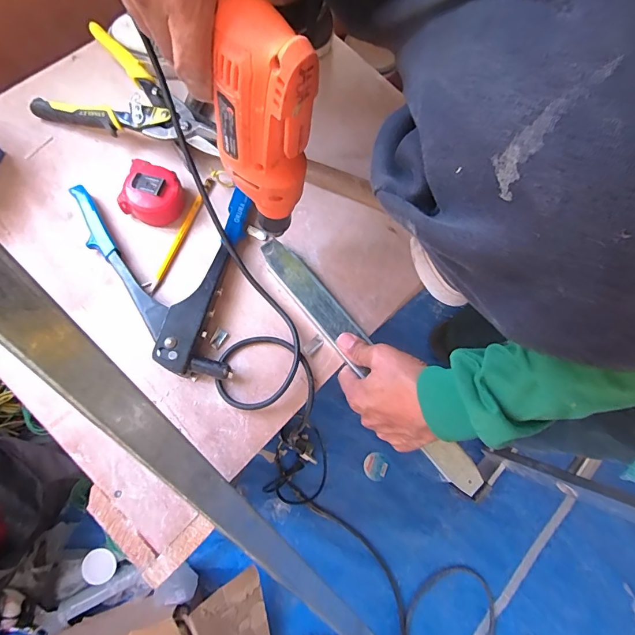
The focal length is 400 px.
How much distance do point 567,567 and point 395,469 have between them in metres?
0.496

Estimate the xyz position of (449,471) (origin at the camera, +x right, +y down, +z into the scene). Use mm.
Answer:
(145, 168, 435)

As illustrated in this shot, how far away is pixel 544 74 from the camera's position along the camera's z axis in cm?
13.2

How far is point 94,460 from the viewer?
0.404 meters

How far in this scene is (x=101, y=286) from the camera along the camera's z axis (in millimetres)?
446

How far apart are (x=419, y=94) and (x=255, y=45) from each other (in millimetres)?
104

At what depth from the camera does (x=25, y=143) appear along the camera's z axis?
48.7 centimetres

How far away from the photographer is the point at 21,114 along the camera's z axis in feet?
1.621

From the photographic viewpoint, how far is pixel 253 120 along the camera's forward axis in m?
0.273

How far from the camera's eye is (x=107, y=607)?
82.7 centimetres

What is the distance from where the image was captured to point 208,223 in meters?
0.484

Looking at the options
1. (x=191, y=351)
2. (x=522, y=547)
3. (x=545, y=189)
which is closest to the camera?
(x=545, y=189)

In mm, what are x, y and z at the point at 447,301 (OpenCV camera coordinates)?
(157, -19, 482)

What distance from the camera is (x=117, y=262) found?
440mm

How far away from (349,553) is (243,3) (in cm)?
102.6

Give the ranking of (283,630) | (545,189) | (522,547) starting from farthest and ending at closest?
(522,547)
(283,630)
(545,189)

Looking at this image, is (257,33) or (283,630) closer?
(257,33)

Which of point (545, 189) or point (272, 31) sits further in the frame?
point (272, 31)

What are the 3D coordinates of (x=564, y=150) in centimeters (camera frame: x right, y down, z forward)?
(7.4, -5.0, 11.9)

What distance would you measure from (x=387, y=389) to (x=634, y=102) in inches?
11.80

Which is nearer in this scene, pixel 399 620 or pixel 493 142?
pixel 493 142

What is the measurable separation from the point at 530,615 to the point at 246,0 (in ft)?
4.196

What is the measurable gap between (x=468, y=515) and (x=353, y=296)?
0.816 meters
